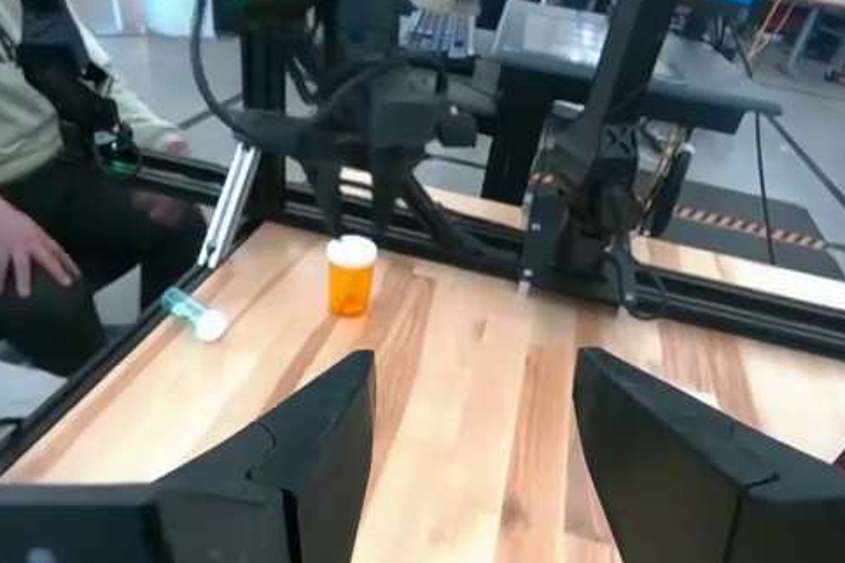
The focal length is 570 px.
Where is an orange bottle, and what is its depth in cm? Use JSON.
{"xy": [352, 278], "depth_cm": 52.0}
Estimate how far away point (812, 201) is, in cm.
315.4
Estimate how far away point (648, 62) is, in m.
0.506
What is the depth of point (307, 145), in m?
0.398
